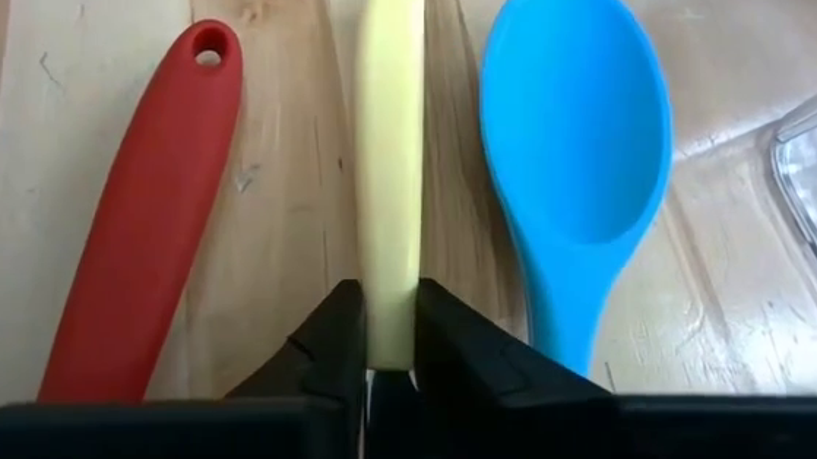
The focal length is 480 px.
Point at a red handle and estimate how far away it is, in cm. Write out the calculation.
Position in the image: (142, 212)
Edge pixels: (99, 200), (202, 235)
Apparent size = √((202 - 99)² + (235 - 200)²) = 109 px
Real size ≈ 2.3 cm
Distance from the camera = focal length × real size / apparent size = 480 × 2.3 / 109 = 10.1 cm
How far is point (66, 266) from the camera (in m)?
0.109
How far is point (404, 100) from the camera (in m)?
0.103
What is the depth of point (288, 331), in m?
0.111
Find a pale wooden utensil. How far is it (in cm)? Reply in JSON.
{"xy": [390, 154], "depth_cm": 10.1}
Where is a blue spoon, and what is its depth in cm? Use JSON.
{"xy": [573, 139], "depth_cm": 12.6}
